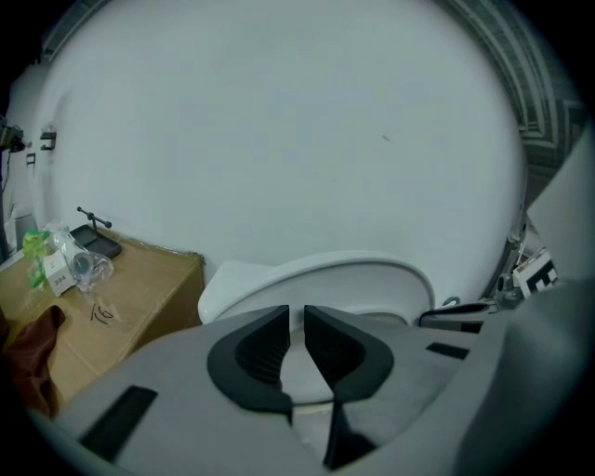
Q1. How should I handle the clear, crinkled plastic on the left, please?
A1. Pinch a loose fold gently and lift slowly, so that nothing beside it or inside it gets dragged along or spilled.

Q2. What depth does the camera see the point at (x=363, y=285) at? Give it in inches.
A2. 4.7 inches

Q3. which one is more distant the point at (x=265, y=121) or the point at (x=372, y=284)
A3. the point at (x=265, y=121)

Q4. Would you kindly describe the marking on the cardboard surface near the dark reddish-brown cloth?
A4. Dark handwritten characters

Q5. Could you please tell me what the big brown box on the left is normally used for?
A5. Storing or shipping items

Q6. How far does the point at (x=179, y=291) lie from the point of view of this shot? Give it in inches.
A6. 9.0 inches

